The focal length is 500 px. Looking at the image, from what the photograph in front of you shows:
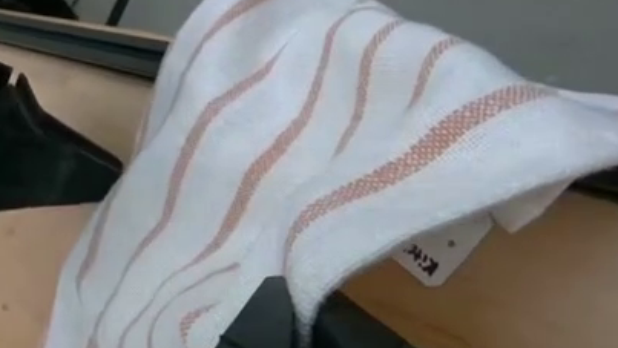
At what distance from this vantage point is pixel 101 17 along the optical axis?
67.37 inches

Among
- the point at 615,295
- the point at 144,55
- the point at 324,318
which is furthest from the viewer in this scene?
the point at 144,55

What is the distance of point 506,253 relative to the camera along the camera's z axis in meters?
0.187

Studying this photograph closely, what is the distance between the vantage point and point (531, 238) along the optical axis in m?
0.186

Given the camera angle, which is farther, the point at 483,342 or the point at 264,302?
the point at 483,342

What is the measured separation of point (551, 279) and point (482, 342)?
0.032 m

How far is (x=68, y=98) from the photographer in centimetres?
33.2

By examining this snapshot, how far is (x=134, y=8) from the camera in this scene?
166.0 cm

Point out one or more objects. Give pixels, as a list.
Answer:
- small label (436,252)
- towel (269,114)

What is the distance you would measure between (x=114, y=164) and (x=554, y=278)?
227mm

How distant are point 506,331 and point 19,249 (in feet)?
0.960

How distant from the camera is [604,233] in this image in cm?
17.7

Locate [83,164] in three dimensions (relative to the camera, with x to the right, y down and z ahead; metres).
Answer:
(-0.115, -0.005, 0.242)

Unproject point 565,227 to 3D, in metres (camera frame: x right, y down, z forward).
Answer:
(0.088, 0.019, 0.183)

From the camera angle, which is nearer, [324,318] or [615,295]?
[324,318]

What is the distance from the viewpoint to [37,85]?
353 millimetres

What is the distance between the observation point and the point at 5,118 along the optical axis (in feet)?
0.693

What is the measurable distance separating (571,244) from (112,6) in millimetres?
1813
